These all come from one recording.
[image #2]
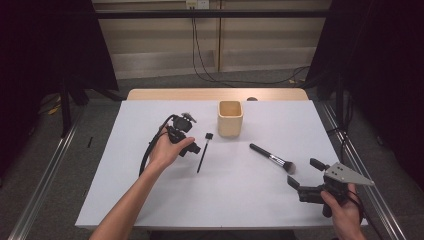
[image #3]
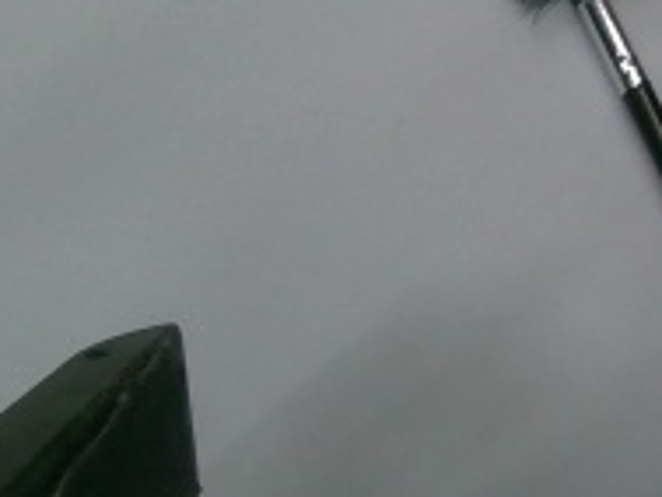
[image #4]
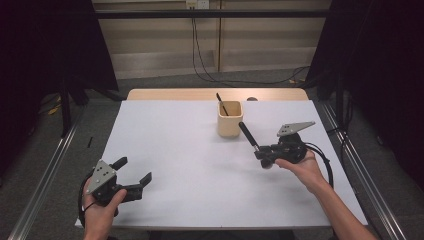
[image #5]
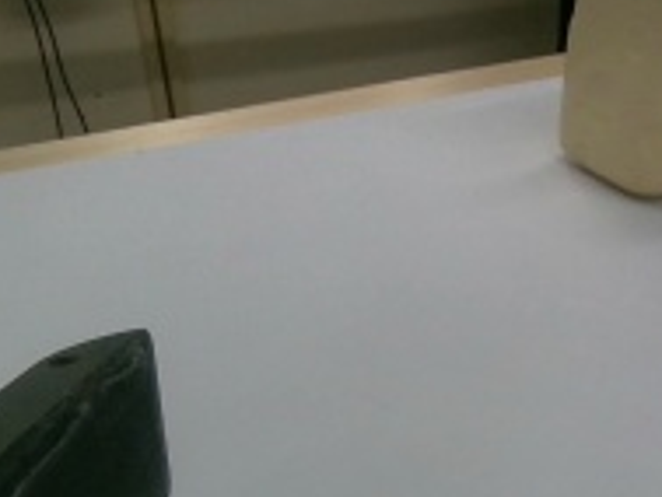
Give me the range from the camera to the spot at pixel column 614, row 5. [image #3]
~14.9 cm.
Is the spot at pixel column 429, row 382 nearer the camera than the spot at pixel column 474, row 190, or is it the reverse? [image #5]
The spot at pixel column 429, row 382.
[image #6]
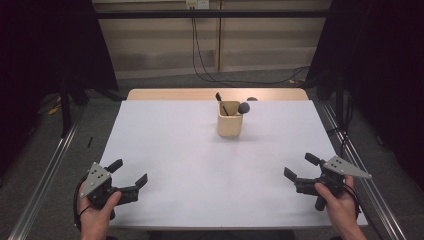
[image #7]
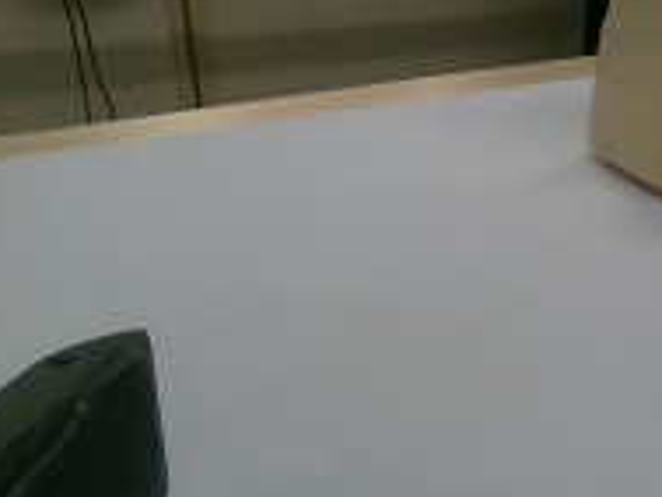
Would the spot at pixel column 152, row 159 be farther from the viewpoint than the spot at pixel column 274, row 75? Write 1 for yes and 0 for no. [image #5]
0
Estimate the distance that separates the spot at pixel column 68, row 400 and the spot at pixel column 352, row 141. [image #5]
~38.4 cm.
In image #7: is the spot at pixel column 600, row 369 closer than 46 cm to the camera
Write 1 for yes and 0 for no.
1
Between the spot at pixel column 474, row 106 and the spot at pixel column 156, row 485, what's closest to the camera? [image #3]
The spot at pixel column 156, row 485.
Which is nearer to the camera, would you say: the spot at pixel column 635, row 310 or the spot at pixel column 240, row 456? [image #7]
The spot at pixel column 240, row 456.
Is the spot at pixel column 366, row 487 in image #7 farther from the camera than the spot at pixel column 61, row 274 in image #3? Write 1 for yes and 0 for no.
1
